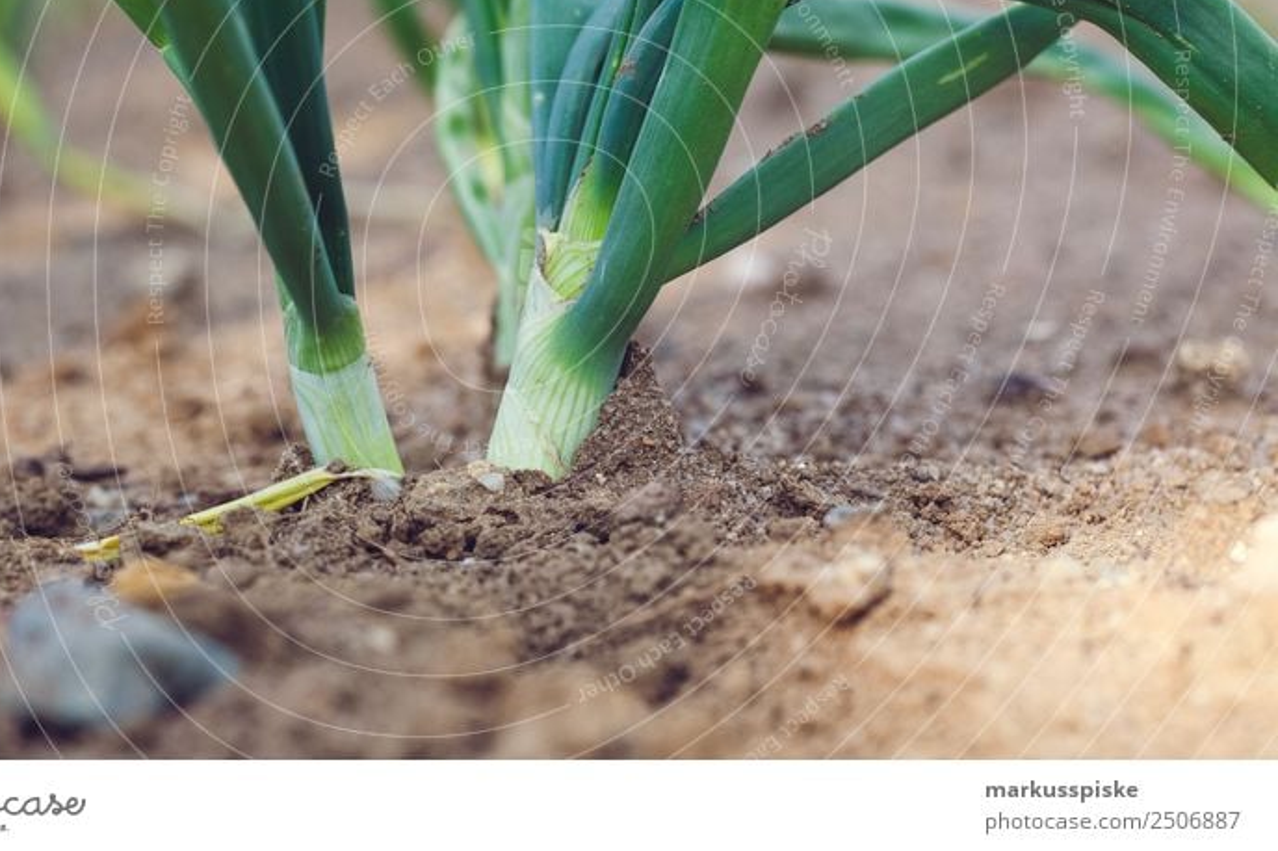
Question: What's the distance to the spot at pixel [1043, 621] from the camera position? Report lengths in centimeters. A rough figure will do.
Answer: About 39 centimeters.

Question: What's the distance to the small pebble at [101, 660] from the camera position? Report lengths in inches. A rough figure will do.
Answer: About 15 inches.

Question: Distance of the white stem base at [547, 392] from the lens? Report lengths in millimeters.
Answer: About 431 millimeters.

